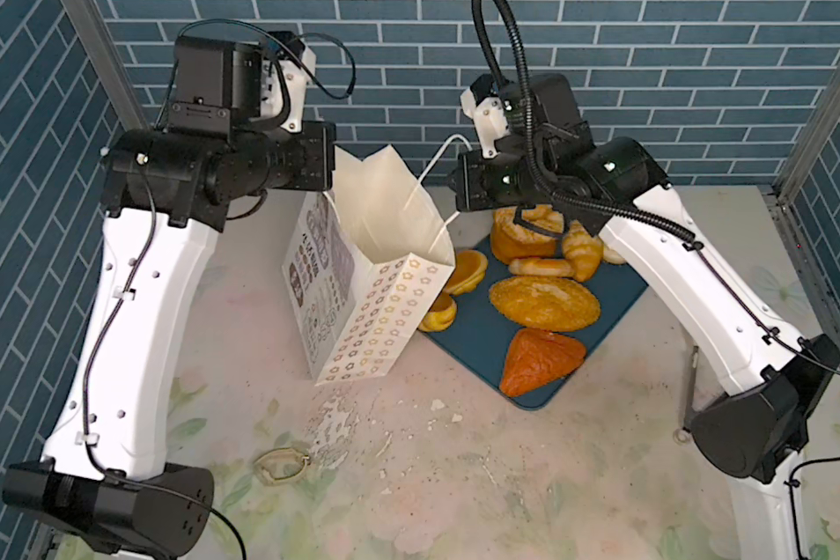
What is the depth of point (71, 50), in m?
0.988
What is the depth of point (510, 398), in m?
0.955
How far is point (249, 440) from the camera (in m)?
0.926
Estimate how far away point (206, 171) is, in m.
0.462
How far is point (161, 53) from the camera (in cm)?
106.4
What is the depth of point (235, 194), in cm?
50.2
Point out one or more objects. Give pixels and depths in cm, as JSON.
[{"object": "large oval seeded bread", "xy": [518, 299], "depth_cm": 101.8}, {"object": "dark blue tray mat", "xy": [514, 333], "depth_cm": 101.6}]
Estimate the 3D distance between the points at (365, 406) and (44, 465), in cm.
55.8
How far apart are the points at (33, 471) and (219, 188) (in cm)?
22.0
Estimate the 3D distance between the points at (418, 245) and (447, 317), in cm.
15.5
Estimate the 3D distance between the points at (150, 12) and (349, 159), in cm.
45.7
